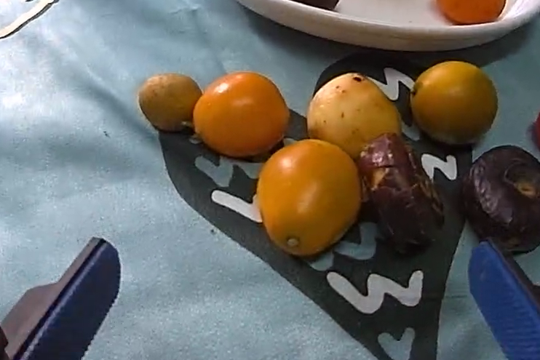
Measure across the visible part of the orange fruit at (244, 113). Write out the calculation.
Real span ≈ 3.7 cm
Edges: (207, 145), (276, 87)
Apparent span = √((276 - 207)² + (145 - 87)²) = 90 px
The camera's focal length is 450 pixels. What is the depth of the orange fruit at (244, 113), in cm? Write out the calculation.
Depth = focal length · real span / apparent span = 450 · 3.7 / 90 = 18.5 cm
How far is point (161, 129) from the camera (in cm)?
19.7
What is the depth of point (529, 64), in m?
0.246
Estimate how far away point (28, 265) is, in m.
0.145
